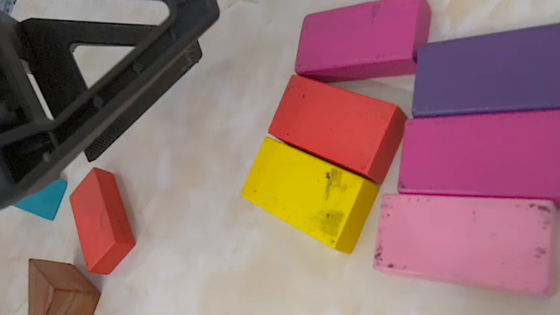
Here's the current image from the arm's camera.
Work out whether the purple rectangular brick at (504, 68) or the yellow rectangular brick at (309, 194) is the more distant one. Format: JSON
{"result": "yellow rectangular brick"}
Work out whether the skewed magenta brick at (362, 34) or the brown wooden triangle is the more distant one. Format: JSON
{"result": "brown wooden triangle"}
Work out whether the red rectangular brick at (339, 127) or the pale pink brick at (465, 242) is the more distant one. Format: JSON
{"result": "red rectangular brick"}
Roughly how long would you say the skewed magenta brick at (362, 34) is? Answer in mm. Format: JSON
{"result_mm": 62}
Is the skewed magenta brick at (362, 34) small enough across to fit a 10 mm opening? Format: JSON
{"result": false}
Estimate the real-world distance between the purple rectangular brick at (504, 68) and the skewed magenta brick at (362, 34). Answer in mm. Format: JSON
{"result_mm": 65}
